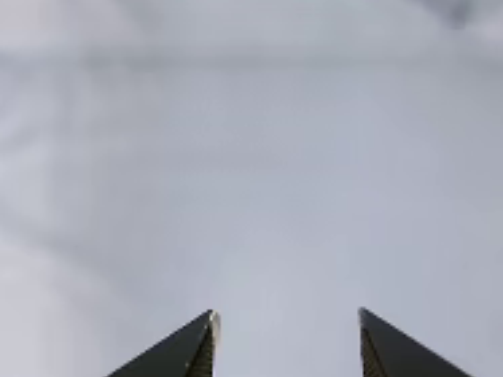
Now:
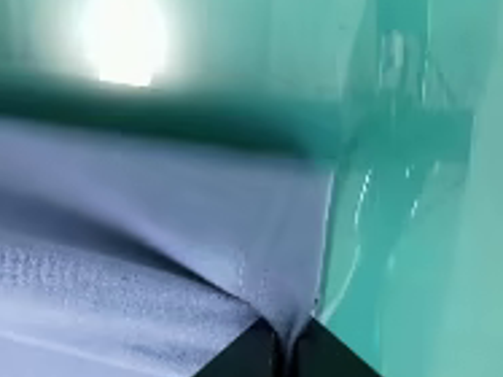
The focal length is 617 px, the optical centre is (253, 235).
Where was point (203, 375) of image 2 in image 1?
on the gripper
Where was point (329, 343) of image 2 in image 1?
on the gripper
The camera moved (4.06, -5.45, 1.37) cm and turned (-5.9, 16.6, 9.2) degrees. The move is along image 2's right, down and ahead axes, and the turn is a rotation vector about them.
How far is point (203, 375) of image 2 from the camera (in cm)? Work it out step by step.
In image 1: it moves with the camera, so can't triangulate
Depth ≈ 12.4 cm
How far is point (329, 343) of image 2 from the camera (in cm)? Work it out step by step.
In image 1: it moves with the camera, so can't triangulate
Depth ≈ 14.3 cm
